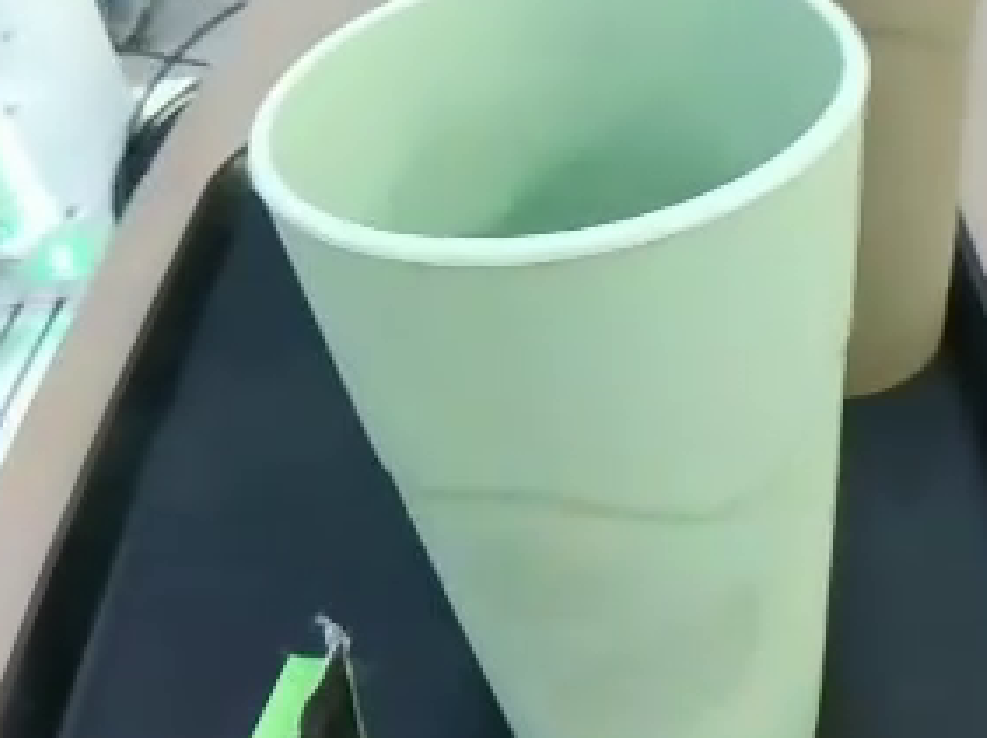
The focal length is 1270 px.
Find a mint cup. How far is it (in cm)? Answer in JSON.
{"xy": [565, 183], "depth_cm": 22.9}
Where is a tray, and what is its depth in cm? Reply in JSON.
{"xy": [236, 512], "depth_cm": 33.5}
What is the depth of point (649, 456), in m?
0.17
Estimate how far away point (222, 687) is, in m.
0.29
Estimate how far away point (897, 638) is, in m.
0.28
